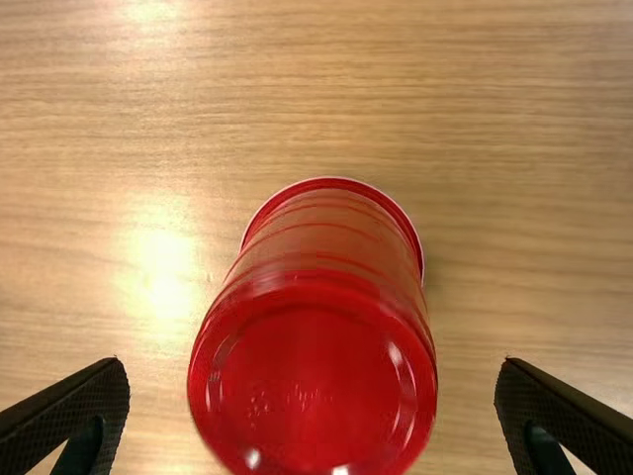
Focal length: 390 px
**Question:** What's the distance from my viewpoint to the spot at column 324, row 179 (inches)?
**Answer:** From the viewpoint of this photo, the spot at column 324, row 179 is 7.7in away.

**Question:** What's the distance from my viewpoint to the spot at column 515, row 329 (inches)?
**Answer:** From the viewpoint of this photo, the spot at column 515, row 329 is 7.9in away.

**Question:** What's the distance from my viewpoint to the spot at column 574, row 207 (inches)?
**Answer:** From the viewpoint of this photo, the spot at column 574, row 207 is 7.4in away.

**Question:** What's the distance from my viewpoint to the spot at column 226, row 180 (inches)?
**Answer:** From the viewpoint of this photo, the spot at column 226, row 180 is 7.9in away.

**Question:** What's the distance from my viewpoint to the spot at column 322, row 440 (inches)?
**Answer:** From the viewpoint of this photo, the spot at column 322, row 440 is 3.7in away.

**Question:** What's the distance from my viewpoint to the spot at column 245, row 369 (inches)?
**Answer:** From the viewpoint of this photo, the spot at column 245, row 369 is 3.6in away.

